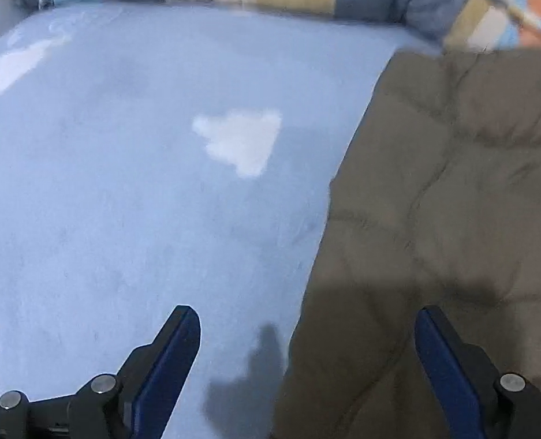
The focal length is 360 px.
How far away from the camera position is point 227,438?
15.7 cm

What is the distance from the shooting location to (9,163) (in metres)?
0.260

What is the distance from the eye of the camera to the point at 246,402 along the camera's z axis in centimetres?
16.9

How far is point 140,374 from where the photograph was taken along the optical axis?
0.076 m

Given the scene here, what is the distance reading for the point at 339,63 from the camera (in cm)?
37.8

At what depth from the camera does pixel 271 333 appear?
19.2 cm

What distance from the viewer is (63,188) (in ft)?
0.807

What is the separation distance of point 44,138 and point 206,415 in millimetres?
279

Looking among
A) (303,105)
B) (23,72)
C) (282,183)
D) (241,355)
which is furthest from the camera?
(23,72)

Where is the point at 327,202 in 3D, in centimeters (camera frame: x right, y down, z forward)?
(4.0, -1.2, 25.2)

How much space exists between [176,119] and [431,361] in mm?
278

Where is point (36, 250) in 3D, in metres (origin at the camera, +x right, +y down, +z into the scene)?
(-0.168, 0.022, 0.213)

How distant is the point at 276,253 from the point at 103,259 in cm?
11.4

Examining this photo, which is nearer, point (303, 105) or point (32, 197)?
point (32, 197)

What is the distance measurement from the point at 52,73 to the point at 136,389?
0.428 m

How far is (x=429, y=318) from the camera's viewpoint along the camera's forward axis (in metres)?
0.091

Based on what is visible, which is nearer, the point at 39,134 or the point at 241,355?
the point at 241,355

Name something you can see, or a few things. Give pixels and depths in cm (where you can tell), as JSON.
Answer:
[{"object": "brown quilted jacket", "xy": [519, 246]}, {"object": "light blue bed sheet", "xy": [109, 200], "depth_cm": 24.2}]
